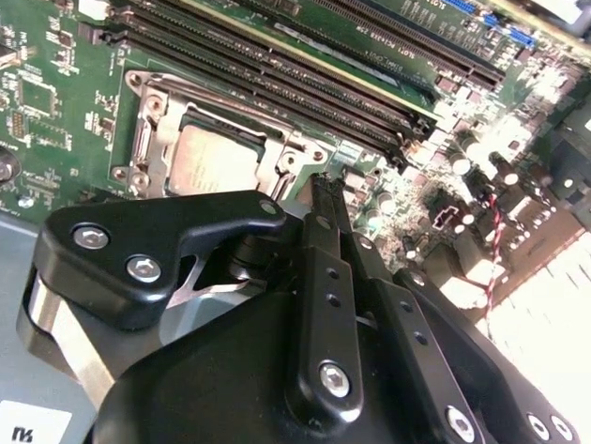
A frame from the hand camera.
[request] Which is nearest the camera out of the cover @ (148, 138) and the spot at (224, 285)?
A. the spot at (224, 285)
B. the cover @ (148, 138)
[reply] A
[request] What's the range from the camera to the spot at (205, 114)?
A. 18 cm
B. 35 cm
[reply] A
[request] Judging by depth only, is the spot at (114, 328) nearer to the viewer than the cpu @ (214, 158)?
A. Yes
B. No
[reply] A
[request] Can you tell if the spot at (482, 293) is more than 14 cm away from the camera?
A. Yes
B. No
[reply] A
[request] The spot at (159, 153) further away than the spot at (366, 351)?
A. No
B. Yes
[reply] B
